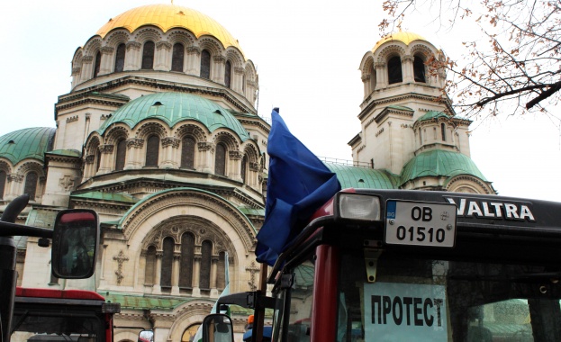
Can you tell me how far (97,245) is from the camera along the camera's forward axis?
3.03 meters

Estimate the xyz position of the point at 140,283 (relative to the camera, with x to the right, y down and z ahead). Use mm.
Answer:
(-5457, 4355, 22469)

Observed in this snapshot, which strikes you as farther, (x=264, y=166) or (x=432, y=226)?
(x=264, y=166)

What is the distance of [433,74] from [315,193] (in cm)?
633

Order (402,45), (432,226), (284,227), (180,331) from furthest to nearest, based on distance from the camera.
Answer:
1. (402,45)
2. (180,331)
3. (284,227)
4. (432,226)

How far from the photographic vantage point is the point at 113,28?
34.6m

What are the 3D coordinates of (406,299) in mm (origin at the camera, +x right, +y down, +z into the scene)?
(637, 648, 2922)

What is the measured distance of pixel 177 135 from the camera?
2652cm

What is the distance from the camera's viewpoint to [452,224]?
112 inches

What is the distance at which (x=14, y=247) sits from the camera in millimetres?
3127

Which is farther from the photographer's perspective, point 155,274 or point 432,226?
point 155,274

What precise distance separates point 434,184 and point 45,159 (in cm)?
2077

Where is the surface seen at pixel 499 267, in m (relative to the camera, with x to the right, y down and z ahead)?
(1.17, 0.52, 3.09)

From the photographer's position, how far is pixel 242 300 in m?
4.93

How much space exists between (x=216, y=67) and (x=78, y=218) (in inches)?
1283

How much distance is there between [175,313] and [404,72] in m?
22.2

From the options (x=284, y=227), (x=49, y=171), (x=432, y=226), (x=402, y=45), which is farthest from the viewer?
(x=402, y=45)

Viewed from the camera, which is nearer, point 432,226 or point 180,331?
point 432,226

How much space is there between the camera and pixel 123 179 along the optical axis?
2577 cm

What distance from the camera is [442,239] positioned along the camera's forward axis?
2842 millimetres

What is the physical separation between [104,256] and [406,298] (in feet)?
68.0

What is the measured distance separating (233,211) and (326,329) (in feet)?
69.4

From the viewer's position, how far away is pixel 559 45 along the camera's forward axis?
7.38 meters
